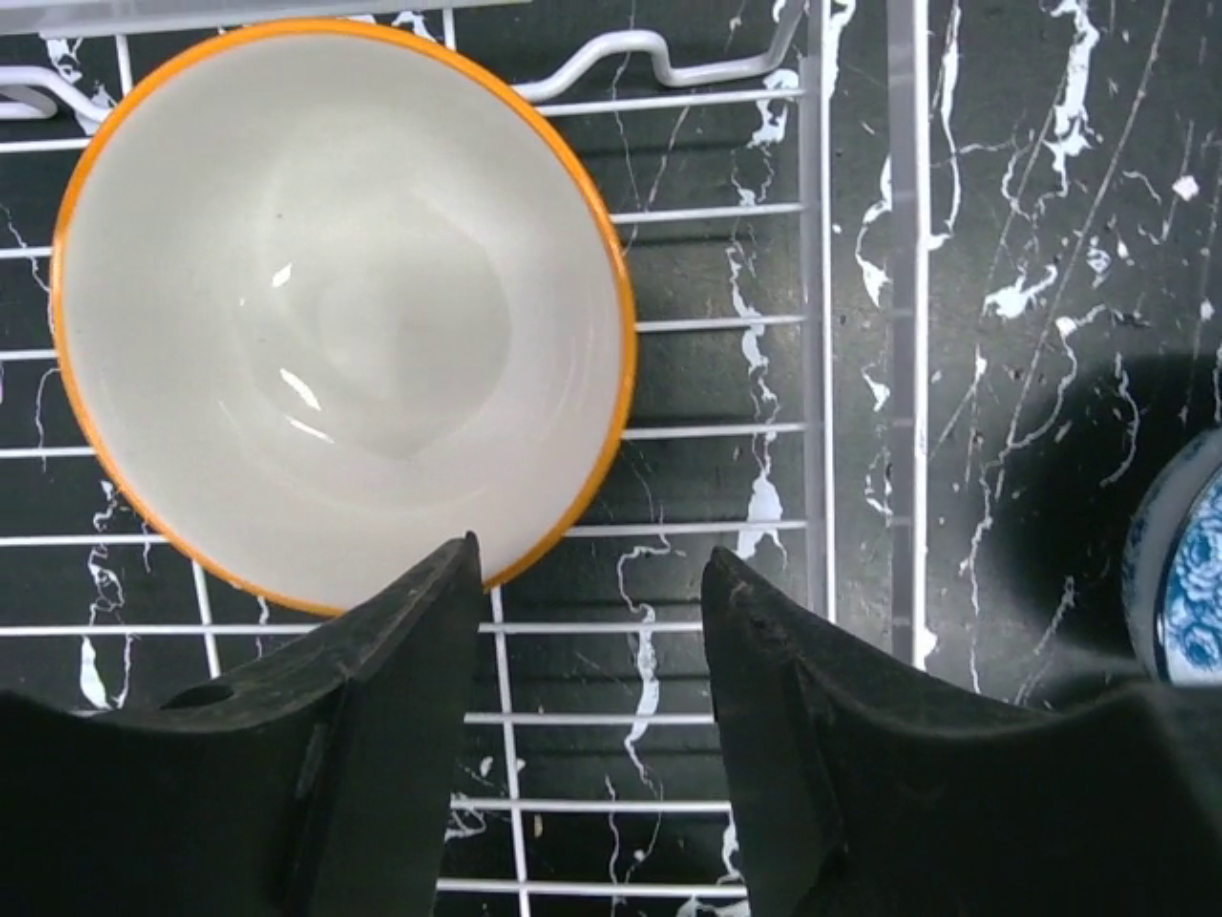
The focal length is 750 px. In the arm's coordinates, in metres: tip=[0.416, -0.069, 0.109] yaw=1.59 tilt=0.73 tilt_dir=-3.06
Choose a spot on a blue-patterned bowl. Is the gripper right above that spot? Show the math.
Blue-patterned bowl: pixel (1173, 553)
Going straight down, the gripper lands at: (610, 482)
Offset right in the image ~ 0.137 m
Offset up in the image ~ -0.007 m
Image right, in the arm's axes = (cos(yaw), sin(yaw)) = (cos(1.59), sin(1.59)) = (-0.019, 1.000)
Image up, in the arm's axes = (-sin(yaw), cos(yaw)) = (-1.000, -0.019)
Move = offset right * image right + offset up * image up = 0.137 * (-0.019, 1.000) + (-0.007) * (-1.000, -0.019) = (0.004, 0.137) m
Target = tip + move = (0.416, -0.069) + (0.004, 0.137) = (0.420, 0.068) m
Distance to move = sqrt(0.004**2 + 0.137**2) = 0.137 m
Lined up (within 0.02 m)? 0.137 >= 0.02, so no
